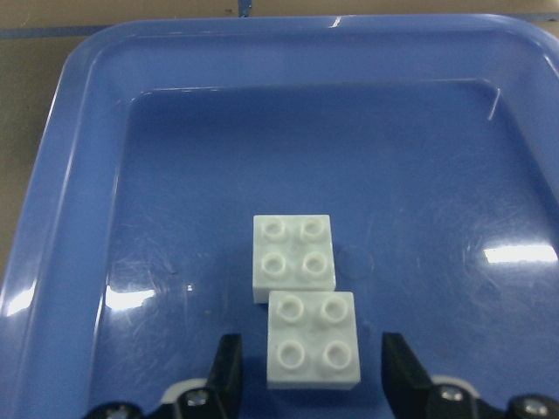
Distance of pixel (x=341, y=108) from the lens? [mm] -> Close to 230 millimetres.
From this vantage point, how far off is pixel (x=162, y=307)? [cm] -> Around 16.6 centimetres.
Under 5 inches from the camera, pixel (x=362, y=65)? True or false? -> False
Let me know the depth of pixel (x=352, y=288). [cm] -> Pixel (x=352, y=288) sits about 17.3 centimetres away.
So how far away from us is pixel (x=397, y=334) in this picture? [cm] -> Pixel (x=397, y=334) sits about 15.4 centimetres away.
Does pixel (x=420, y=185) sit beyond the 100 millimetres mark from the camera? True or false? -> True
